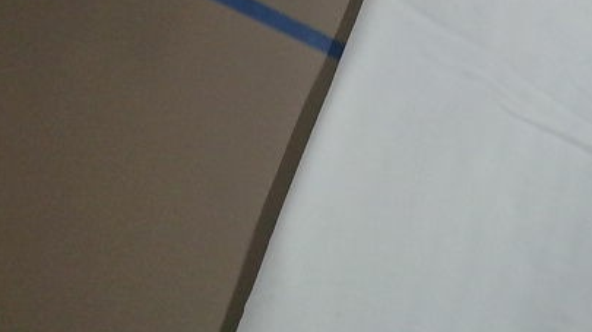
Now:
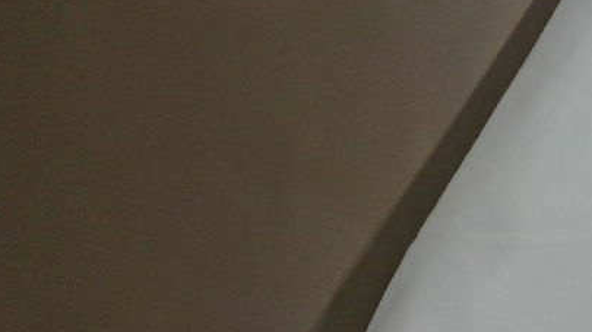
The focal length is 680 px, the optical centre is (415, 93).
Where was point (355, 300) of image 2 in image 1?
out of view
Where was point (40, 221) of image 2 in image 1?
out of view
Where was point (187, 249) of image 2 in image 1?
out of view
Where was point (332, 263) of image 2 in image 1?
out of view
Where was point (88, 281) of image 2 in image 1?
out of view
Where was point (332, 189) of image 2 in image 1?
out of view
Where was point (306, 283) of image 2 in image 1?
out of view
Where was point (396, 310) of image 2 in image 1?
out of view
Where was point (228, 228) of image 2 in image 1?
out of view
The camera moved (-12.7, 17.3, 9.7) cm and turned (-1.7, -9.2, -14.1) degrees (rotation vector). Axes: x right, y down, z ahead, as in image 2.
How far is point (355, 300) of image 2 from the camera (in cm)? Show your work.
Same point in image 1: out of view, so can't triangulate
Depth: about 21.3 cm
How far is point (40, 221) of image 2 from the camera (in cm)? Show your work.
Same point in image 1: out of view, so can't triangulate
Depth: about 18.7 cm
